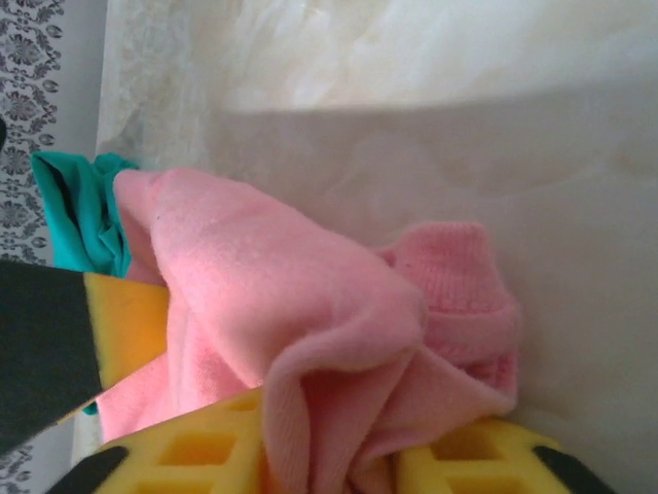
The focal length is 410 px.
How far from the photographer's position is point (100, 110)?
423mm

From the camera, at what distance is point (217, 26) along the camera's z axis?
19.7cm

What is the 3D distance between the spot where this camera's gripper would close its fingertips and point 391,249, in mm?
40

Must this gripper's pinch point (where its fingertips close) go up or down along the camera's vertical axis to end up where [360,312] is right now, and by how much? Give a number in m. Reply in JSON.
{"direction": "up", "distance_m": 0.025}

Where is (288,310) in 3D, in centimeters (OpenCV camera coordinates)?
(-0.8, 1.1, 7.6)

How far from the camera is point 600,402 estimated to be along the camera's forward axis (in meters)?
0.068

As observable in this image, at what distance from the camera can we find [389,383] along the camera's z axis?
0.214 ft

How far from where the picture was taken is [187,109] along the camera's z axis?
0.224 meters

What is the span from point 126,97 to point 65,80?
0.640 feet

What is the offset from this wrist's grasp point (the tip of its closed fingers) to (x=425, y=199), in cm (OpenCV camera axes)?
(2.3, -4.8, 0.4)

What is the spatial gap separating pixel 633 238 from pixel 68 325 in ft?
0.447

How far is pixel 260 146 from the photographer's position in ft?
0.524

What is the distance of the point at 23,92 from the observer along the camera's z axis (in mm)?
438

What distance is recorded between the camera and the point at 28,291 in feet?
0.370

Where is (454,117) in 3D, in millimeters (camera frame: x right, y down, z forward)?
(29, -30, 92)

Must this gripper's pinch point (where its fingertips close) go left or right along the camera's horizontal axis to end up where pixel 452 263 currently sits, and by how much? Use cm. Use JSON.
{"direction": "right", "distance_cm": 2.5}

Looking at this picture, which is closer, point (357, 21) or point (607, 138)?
point (607, 138)

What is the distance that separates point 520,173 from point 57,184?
0.292m

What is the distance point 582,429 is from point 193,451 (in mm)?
68

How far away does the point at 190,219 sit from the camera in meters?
0.106

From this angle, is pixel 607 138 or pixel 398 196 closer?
pixel 607 138

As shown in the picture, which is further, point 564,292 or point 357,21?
point 357,21

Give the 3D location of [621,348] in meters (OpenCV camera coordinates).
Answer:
(0.048, 0.016, 0.066)

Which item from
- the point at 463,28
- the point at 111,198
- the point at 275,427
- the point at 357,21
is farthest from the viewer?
the point at 111,198

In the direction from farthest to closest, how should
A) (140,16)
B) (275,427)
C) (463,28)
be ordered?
1. (140,16)
2. (463,28)
3. (275,427)

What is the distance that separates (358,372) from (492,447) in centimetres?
2.6

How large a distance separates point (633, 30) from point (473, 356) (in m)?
0.061
